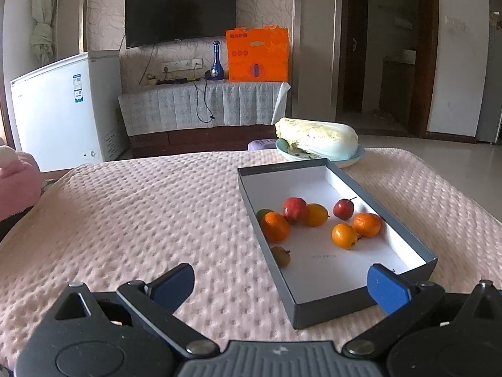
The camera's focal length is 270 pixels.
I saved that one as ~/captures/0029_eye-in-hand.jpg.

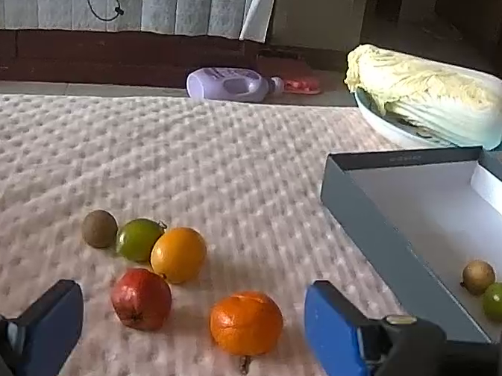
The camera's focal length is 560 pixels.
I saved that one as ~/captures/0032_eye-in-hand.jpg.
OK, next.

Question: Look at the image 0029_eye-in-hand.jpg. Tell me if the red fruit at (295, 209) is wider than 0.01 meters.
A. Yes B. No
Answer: A

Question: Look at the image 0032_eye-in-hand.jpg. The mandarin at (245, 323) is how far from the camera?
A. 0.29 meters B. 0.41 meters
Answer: A

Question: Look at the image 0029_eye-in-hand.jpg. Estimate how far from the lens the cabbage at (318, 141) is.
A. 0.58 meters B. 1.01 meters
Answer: A

